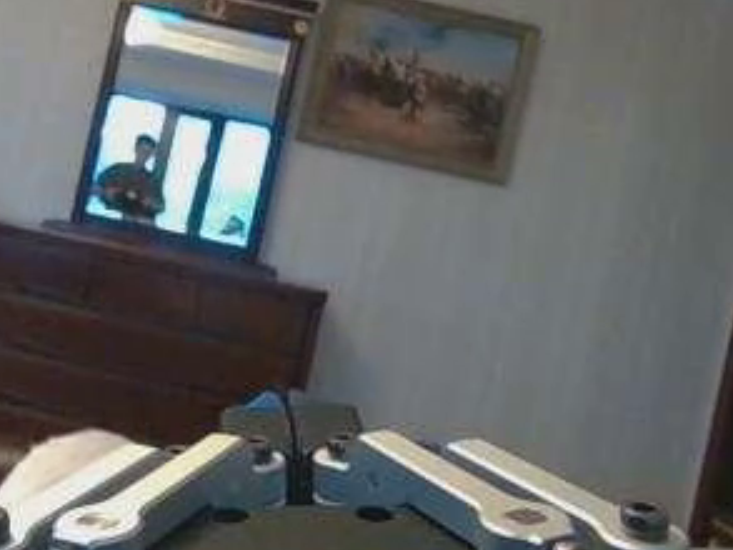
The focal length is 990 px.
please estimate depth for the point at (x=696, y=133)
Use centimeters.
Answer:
The point at (x=696, y=133) sits about 388.1 cm away.
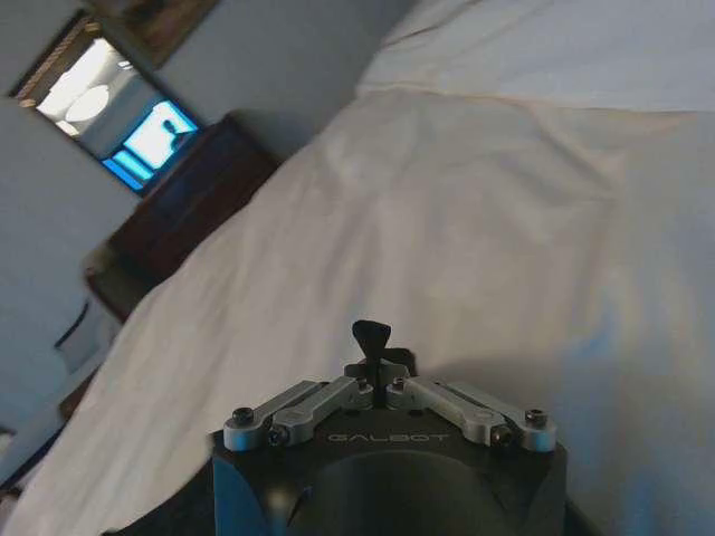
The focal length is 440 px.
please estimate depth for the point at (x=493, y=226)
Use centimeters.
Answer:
The point at (x=493, y=226) sits about 37.0 cm away.
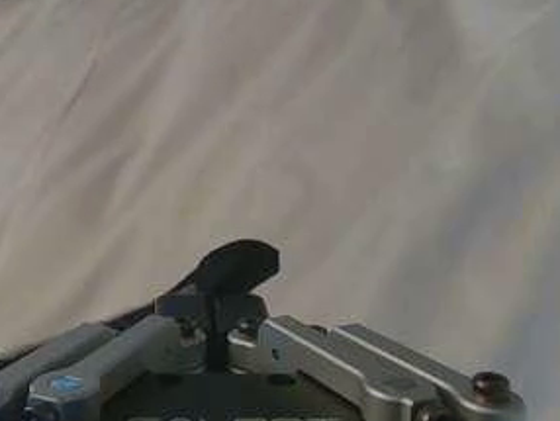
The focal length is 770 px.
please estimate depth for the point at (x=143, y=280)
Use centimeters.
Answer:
The point at (x=143, y=280) sits about 48.0 cm away.
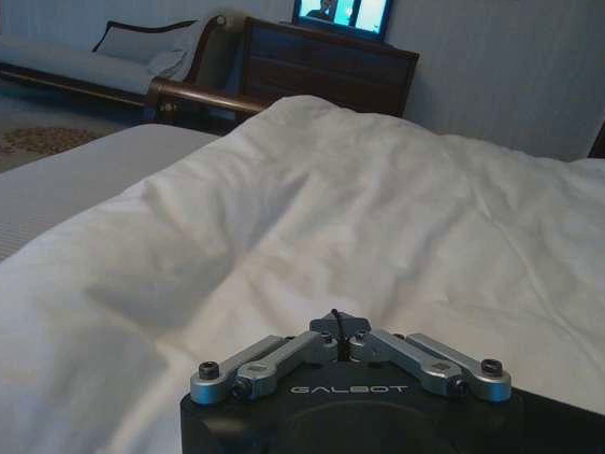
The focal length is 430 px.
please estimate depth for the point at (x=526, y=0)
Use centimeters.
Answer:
The point at (x=526, y=0) sits about 295.0 cm away.
